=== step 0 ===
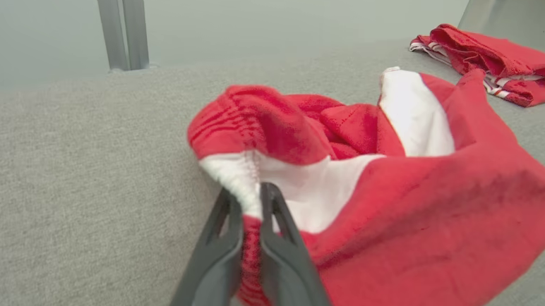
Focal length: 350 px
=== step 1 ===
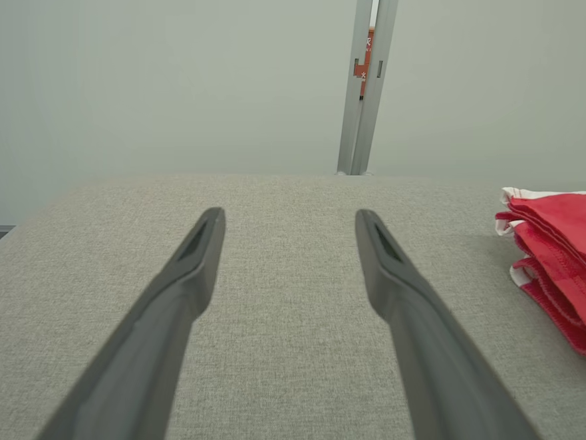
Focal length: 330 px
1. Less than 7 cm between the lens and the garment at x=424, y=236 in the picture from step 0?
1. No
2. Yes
1.
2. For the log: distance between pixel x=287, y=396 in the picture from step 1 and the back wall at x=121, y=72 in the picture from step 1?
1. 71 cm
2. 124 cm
1.
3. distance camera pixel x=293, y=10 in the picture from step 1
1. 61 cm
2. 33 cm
1.
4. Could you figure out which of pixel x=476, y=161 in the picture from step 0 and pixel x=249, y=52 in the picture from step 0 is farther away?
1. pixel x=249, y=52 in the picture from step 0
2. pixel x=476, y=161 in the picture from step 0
1.
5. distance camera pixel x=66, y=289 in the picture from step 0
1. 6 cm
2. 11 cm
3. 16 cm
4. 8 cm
3.
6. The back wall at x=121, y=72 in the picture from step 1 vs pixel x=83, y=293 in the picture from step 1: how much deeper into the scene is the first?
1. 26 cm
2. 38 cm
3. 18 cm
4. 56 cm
2.
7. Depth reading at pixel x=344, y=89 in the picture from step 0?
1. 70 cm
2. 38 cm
2.
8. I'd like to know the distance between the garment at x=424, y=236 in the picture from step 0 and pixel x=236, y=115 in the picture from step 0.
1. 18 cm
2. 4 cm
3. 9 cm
3.
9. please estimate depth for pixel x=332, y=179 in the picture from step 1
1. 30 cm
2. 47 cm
2.
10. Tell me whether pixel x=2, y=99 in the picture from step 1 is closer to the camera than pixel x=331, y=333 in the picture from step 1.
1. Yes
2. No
2.
